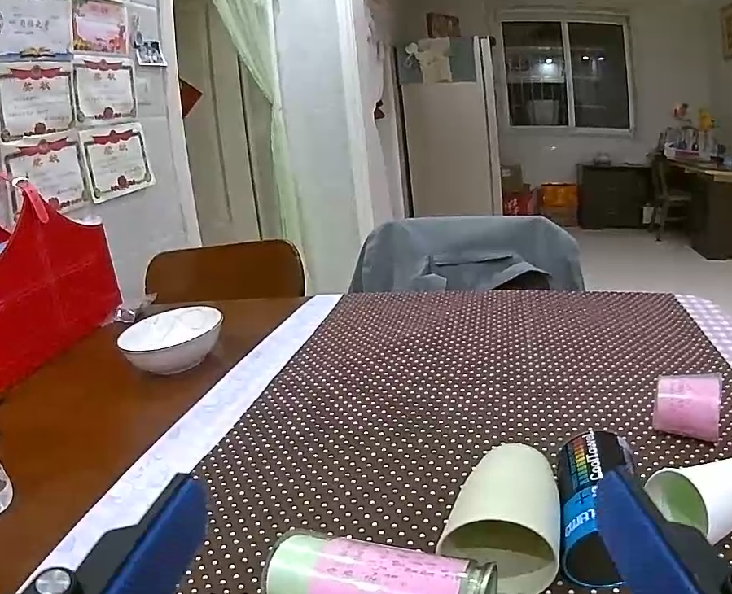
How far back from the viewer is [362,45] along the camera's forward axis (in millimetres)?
2451

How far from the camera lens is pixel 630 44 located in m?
4.06

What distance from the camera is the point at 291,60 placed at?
7.621ft

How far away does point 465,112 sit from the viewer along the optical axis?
3.65 metres

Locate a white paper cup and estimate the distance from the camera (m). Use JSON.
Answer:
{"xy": [707, 492], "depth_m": 0.254}

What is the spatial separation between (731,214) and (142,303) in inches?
154.50

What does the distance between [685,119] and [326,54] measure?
12.831 feet

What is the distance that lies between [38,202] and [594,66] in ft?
16.46

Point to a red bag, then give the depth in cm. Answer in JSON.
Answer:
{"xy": [24, 299], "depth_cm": 75.6}

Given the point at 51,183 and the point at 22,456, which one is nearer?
the point at 22,456

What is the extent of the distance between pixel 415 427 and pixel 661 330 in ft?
1.36

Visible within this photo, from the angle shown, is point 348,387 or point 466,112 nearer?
point 348,387

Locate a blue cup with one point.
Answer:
[589,510]

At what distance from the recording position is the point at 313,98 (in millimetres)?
2366

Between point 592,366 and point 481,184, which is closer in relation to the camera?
point 592,366

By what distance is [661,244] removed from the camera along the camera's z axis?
12.062 ft

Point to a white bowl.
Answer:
(171,336)

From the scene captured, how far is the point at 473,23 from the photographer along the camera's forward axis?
14.279 ft

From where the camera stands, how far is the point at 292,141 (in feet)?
7.99

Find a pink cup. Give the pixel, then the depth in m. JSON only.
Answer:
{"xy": [687, 404], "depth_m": 0.386}

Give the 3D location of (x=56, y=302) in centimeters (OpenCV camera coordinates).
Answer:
(-59.8, -0.2, 83.6)

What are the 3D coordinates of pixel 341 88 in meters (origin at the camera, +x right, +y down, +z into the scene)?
(-0.131, -1.040, 2.343)

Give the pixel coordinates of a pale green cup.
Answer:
(504,521)
